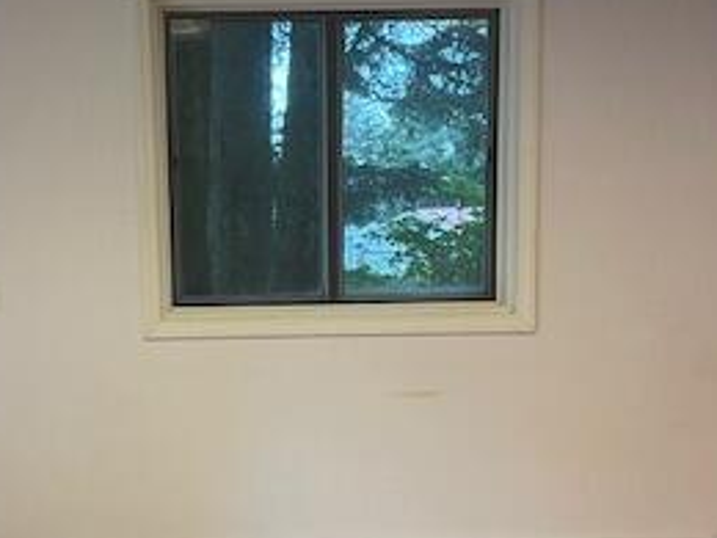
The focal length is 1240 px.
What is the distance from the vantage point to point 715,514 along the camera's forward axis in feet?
13.8

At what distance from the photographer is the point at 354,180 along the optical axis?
4.16 meters

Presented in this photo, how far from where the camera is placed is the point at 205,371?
13.2 feet

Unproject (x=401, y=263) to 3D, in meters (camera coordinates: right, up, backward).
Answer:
(0.14, 0.01, -4.21)

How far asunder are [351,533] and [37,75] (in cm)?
179

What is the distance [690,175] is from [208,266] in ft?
5.22

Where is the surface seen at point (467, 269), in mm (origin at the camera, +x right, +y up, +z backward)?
(363, -6, -4242)

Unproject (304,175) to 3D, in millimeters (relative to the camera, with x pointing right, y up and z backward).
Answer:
(-181, 304, -4138)

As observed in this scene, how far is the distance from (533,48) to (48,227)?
5.35 ft

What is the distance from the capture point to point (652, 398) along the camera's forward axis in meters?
4.17

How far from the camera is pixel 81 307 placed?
3941 mm

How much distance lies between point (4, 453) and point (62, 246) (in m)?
0.70

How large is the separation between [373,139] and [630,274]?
947mm

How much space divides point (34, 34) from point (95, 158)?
416mm

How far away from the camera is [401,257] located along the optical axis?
4210 mm

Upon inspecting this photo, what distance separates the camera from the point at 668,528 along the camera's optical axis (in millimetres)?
4202

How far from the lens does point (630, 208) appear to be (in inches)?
162

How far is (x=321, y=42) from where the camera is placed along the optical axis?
4.12 m
